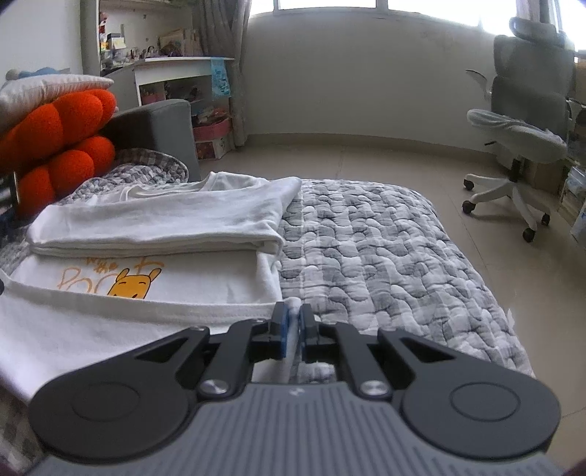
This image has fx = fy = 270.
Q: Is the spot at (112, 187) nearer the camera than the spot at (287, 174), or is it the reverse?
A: The spot at (112, 187).
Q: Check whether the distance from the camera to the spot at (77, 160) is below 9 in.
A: No.
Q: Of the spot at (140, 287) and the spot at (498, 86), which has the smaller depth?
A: The spot at (140, 287).
